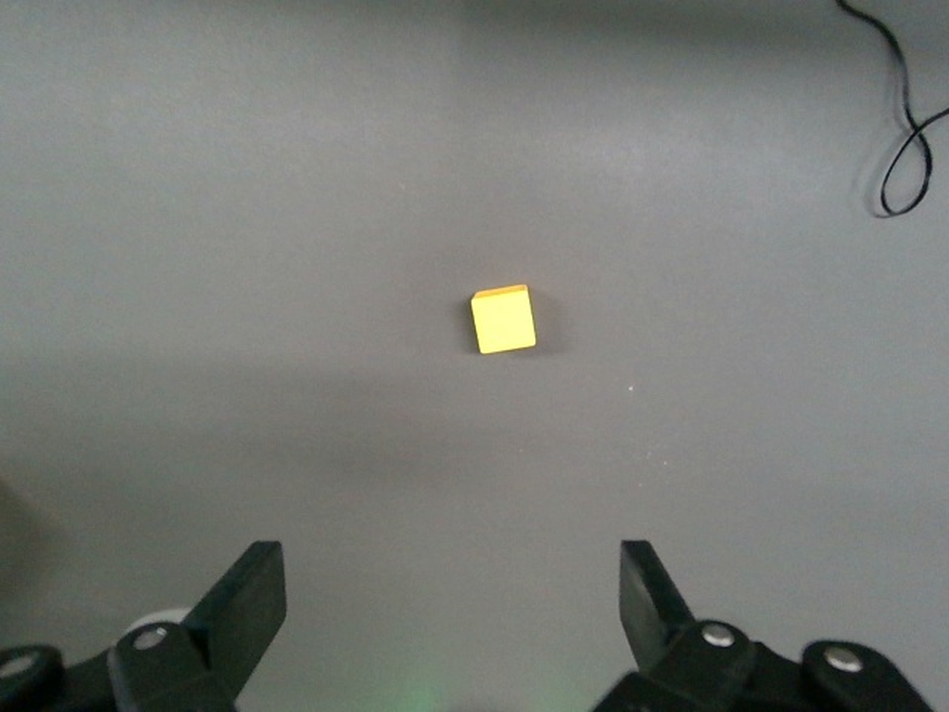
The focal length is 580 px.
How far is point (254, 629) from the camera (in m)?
0.13
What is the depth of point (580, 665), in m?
0.63
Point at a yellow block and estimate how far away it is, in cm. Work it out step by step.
Location: (501, 310)
Opposite edges: (498, 289), (508, 349)
Size in the image = √((508 - 498)² + (349 - 289)²) = 61 px
Actual size ≈ 5.3 cm
Distance = focal length · actual size / size in the image = 580 · 5.3 / 61 = 50.4 cm
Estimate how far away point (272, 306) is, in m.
0.56
